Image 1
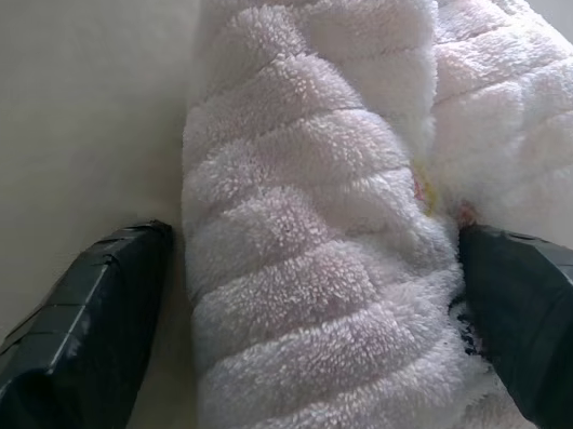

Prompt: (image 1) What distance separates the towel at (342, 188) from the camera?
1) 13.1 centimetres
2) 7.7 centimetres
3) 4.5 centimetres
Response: 2

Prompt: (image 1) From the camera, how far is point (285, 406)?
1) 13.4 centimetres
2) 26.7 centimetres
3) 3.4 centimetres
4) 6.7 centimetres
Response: 4

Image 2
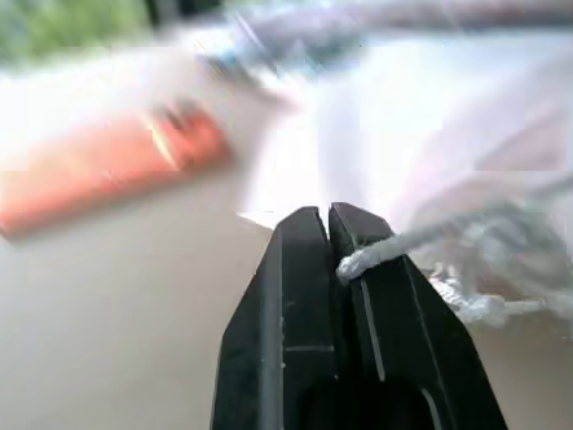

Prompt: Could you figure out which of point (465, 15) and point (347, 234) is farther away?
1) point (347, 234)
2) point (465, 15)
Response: 2

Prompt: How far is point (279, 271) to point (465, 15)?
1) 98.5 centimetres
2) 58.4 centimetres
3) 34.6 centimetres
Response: 3

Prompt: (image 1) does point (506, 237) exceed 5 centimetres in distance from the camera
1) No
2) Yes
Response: 2

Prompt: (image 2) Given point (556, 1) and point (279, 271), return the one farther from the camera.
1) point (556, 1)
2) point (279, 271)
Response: 1

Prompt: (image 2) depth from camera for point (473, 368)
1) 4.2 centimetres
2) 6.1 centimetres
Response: 2

